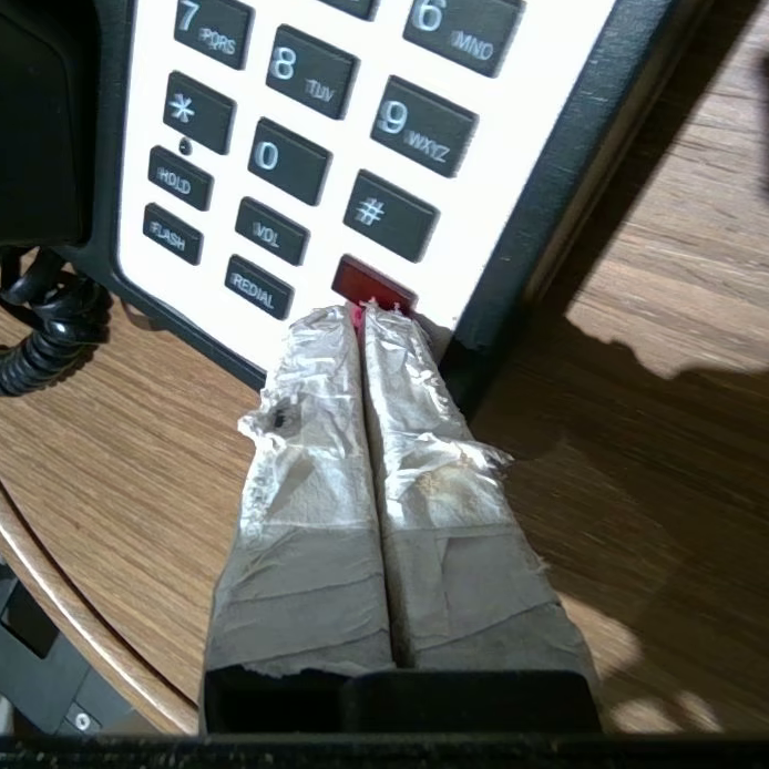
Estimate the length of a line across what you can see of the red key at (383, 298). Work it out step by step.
Real size: about 1.5 cm
Endpoints: (336, 270), (411, 315)
Size in the image = sqrt((411 - 336)^2 + (315 - 270)^2) = 87 px
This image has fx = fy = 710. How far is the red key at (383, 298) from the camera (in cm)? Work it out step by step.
Depth = focal length * real size / size in the image = 710 * 1.5 / 87 = 12.2 cm
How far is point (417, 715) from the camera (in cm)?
6.2
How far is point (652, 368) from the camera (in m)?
0.13
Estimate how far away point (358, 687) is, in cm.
6.5
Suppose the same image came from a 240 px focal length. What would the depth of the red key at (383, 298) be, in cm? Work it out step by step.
Depth = focal length * real size / size in the image = 240 * 1.5 / 87 = 4.1 cm
